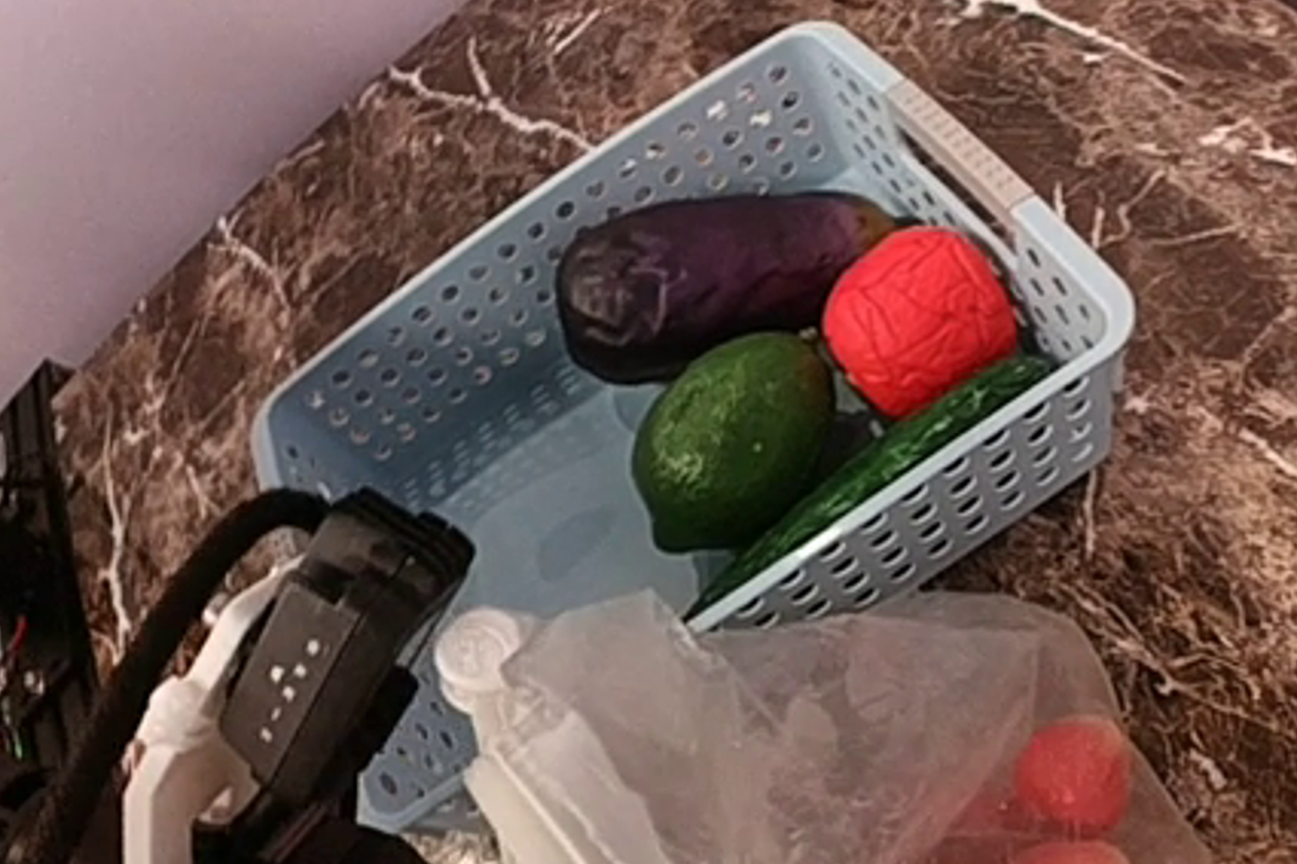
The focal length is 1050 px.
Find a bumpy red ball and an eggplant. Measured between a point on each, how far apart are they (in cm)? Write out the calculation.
Bumpy red ball: at (923, 312), depth ≈ 34.2 cm
Eggplant: at (663, 282), depth ≈ 37.9 cm
Offset across the image ≈ 9.3 cm
Depth offset = 37.9 - 34.2 = 3.7 cm
Distance = √(offset across the image² + depth offset²) = √(9.3² + 3.7²) = 10.0 cm
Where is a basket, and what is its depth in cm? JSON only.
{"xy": [447, 401], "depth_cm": 45.1}
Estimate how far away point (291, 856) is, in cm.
18.8
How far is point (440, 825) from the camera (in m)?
0.327
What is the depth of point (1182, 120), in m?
0.411
